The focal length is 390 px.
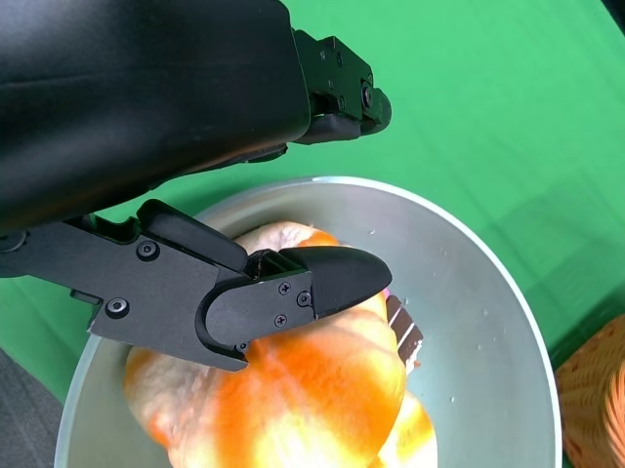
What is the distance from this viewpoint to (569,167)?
342 mm

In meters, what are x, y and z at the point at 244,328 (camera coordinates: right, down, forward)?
(-0.023, 0.028, 0.116)

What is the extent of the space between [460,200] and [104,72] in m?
0.28

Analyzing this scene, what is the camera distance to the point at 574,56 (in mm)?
372

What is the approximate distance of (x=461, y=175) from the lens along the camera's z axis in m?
0.31

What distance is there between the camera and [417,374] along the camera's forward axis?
0.818 feet

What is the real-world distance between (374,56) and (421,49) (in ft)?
0.16

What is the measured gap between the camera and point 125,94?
0.213 ft

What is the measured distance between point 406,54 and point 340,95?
0.22 metres

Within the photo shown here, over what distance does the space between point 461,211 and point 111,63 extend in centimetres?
27.9

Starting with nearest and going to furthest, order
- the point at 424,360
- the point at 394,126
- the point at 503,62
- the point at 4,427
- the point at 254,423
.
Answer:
the point at 254,423 → the point at 424,360 → the point at 394,126 → the point at 503,62 → the point at 4,427

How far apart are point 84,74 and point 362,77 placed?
11.5 cm

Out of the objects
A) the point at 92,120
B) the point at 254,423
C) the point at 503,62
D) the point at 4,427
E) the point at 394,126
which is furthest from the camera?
the point at 4,427

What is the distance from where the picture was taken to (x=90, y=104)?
0.202ft

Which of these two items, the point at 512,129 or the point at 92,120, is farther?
the point at 512,129

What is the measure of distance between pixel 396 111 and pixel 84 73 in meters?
0.27

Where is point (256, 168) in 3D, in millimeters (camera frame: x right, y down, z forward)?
(-43, -45, 259)

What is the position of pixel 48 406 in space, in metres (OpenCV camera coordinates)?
(-0.543, 0.343, 0.753)

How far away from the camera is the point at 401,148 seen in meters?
0.30

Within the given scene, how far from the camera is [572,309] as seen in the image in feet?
1.02

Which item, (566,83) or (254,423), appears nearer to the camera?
(254,423)

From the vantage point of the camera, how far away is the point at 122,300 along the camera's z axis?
3.80 inches

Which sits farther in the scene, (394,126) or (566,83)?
(566,83)
